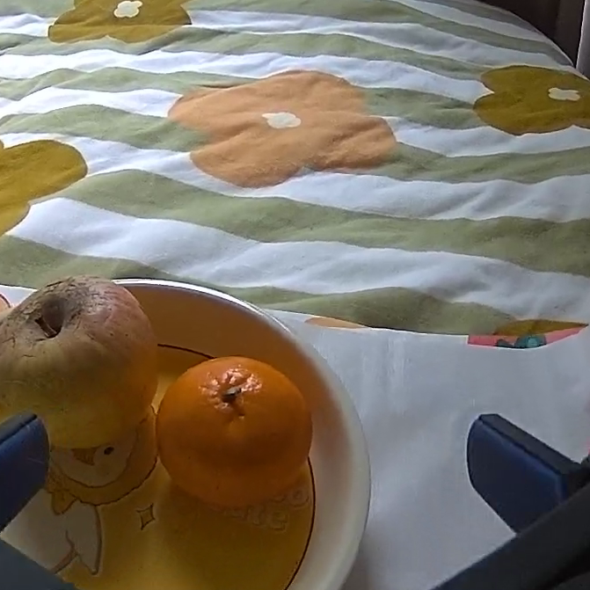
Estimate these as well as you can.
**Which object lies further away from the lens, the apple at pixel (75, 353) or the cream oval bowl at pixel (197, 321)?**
the cream oval bowl

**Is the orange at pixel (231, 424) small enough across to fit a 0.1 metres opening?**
yes

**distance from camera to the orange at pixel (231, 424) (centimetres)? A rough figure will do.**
roughly 23 centimetres

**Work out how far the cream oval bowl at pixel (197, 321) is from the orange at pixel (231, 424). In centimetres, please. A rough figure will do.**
roughly 8 centimetres

